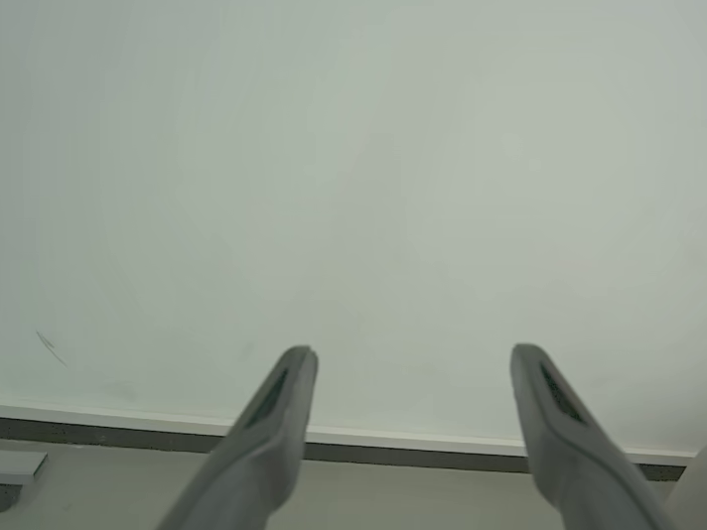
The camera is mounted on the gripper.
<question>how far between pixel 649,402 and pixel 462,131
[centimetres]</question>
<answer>It comes to 56.7 cm.</answer>
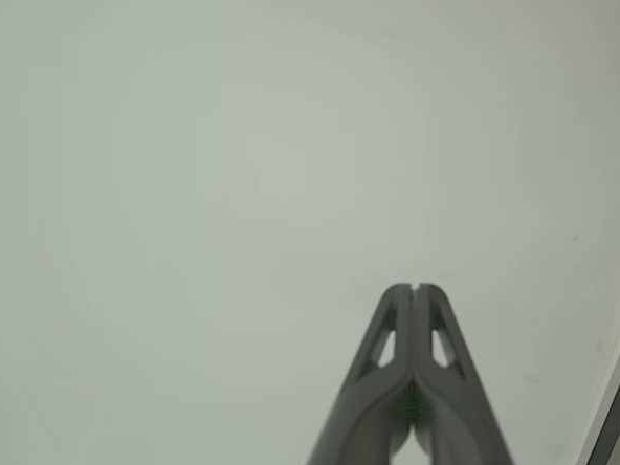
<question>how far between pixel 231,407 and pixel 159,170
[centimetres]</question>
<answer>It comes to 42.7 cm.</answer>
